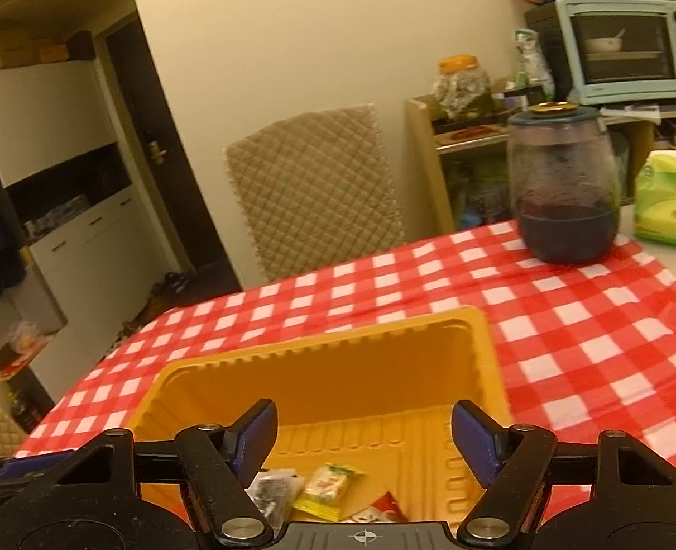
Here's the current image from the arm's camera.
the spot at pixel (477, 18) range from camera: 1056 mm
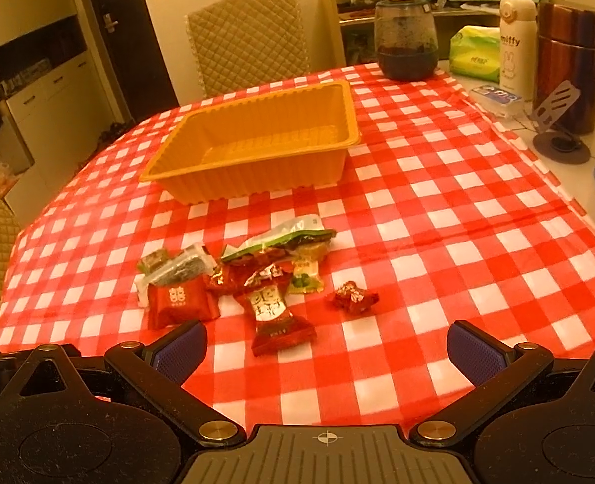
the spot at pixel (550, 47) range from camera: 379 mm
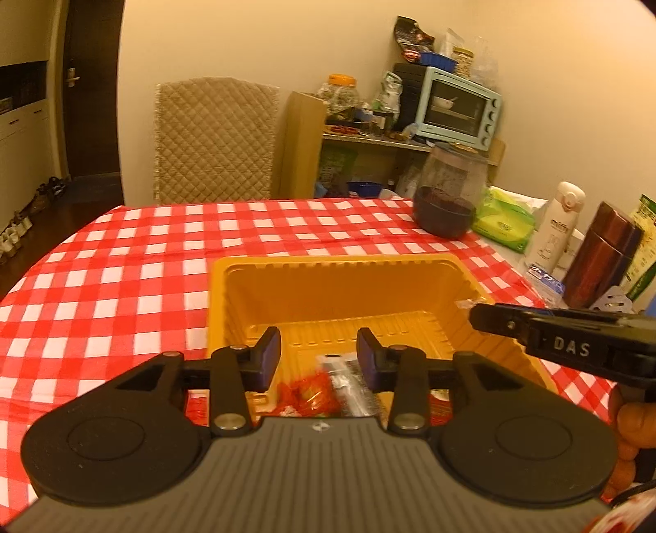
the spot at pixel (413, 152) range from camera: 1258 mm
